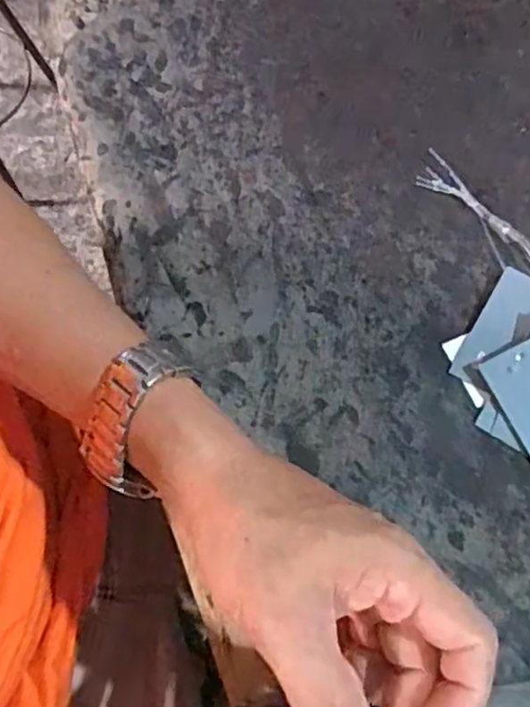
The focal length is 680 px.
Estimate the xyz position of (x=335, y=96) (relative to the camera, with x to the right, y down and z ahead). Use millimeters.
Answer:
(46, -173, 442)

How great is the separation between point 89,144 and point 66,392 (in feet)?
0.666

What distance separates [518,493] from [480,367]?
0.066 m

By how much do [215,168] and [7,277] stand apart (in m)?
0.164

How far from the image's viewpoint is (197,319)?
15.02 inches

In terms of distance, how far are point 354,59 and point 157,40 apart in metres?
0.137

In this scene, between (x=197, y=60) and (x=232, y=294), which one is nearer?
(x=232, y=294)

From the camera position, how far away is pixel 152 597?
1.666ft

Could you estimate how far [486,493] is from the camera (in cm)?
35.0

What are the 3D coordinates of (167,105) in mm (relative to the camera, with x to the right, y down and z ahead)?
(-65, -166, 436)

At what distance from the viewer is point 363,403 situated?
1.203ft

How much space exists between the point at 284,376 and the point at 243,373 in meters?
0.023

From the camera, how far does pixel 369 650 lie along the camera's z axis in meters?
0.294

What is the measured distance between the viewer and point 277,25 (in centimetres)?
45.9

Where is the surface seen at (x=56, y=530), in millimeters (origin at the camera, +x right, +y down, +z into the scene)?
(-133, 109, 436)

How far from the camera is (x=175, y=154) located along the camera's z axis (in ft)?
1.388

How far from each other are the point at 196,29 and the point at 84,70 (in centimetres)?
8.4

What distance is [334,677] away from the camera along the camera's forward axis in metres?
0.249

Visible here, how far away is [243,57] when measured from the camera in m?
0.450
